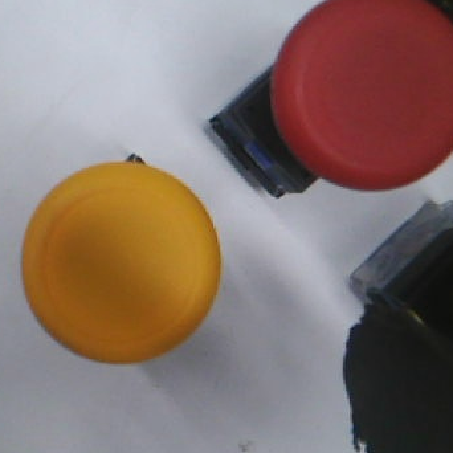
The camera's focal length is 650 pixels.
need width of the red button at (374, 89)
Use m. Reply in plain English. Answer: Roughly 0.037 m.
